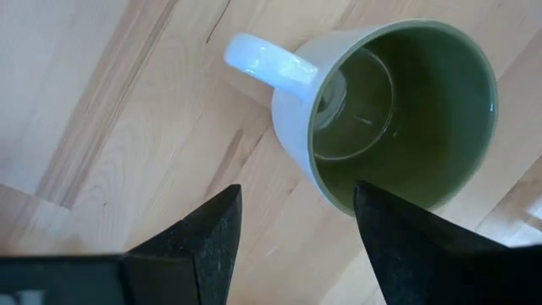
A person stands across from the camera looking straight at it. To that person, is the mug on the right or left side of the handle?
left
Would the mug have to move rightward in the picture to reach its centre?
no
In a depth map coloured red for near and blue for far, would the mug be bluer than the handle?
yes
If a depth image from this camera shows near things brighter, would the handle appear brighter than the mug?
yes
